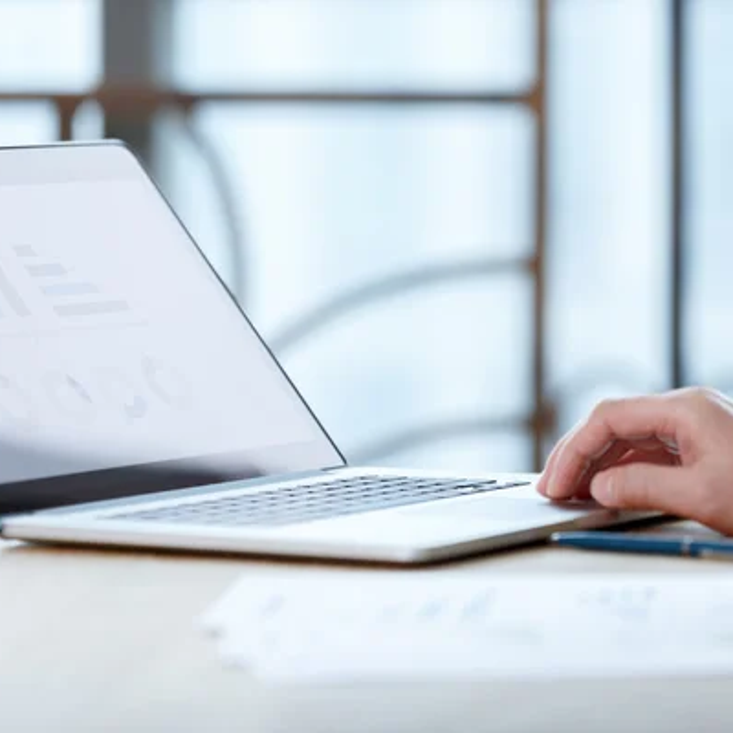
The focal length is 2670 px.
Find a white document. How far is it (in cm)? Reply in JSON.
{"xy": [565, 629], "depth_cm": 105.1}
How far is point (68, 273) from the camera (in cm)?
143.0
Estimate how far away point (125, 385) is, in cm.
141.3
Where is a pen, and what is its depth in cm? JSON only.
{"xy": [675, 547], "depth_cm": 122.3}
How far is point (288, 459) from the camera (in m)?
1.469
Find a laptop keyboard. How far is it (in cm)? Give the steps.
Position in the image: (314, 503)
Opposite edges: (105, 517), (523, 484)
Size in the image = sqrt((523 - 105)**2 + (517 - 484)**2) = 419 px
Actual size ~ 21.1 cm
Depth = focal length * actual size / size in the image = 2670 * 21.1 / 419 = 134.5 cm
